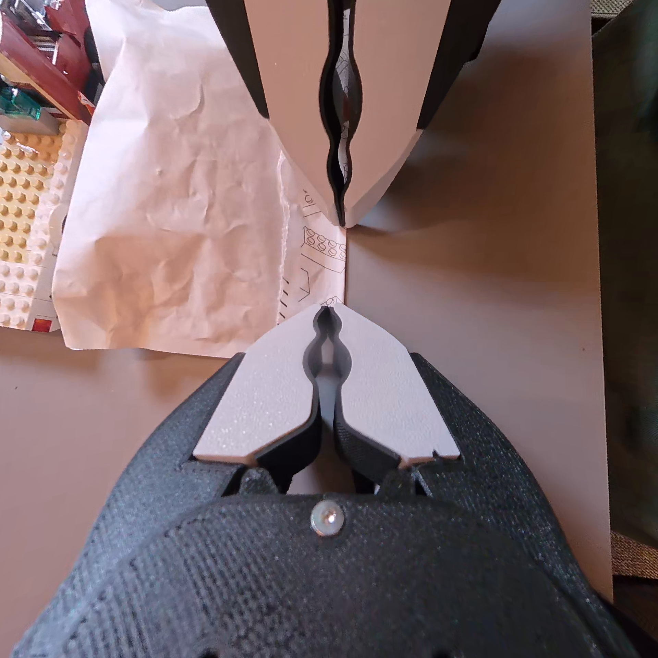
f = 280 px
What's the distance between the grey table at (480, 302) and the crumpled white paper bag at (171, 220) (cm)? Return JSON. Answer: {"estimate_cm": 15.2}
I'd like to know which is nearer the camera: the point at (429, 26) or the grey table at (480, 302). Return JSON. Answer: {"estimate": "point at (429, 26)"}
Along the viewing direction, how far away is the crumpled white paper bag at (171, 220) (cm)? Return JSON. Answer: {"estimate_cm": 12.2}
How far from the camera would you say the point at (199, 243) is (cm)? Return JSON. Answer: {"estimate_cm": 12.6}
